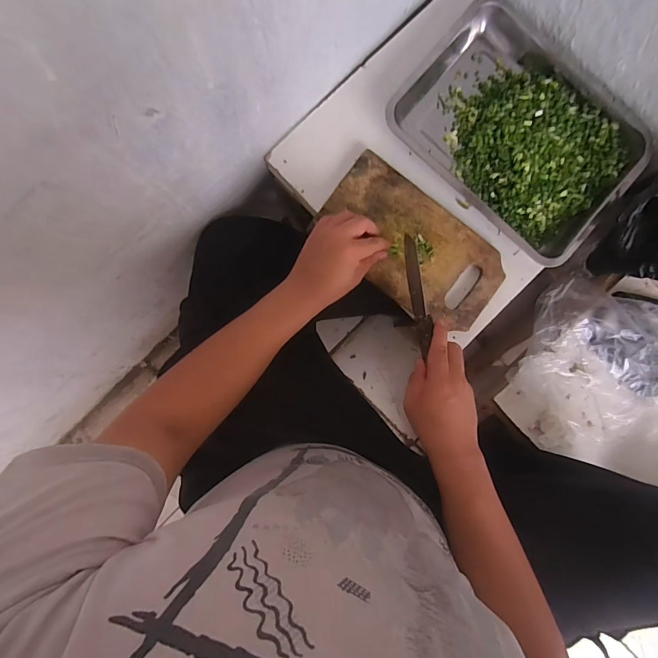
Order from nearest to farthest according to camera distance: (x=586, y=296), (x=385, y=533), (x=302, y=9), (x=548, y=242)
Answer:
(x=385, y=533)
(x=302, y=9)
(x=548, y=242)
(x=586, y=296)

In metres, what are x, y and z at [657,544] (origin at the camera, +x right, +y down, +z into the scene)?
(0.445, 0.291, 0.507)

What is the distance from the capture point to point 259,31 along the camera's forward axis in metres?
0.366

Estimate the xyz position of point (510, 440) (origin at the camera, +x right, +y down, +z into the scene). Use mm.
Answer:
(362, 222, 753)

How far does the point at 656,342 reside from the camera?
0.602m

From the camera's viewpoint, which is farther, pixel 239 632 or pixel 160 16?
pixel 160 16

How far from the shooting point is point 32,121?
264mm

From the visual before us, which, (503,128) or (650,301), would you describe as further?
(650,301)

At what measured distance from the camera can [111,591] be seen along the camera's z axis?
0.202 m

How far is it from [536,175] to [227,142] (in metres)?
0.433

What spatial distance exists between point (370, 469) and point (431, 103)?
529 mm

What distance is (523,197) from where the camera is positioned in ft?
1.832

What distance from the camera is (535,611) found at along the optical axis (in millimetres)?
392

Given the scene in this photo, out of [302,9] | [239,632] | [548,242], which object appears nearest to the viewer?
[239,632]

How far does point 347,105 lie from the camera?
572 millimetres

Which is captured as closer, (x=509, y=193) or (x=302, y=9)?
(x=302, y=9)

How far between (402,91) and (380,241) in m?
0.217

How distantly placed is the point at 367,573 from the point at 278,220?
71.5 centimetres

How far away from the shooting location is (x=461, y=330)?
22.45 inches

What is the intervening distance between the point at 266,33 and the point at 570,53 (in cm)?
47.5

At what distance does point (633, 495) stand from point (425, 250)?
1.534ft

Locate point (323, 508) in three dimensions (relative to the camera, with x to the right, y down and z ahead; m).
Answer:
(-0.004, 0.152, 0.326)

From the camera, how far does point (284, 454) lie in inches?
18.54
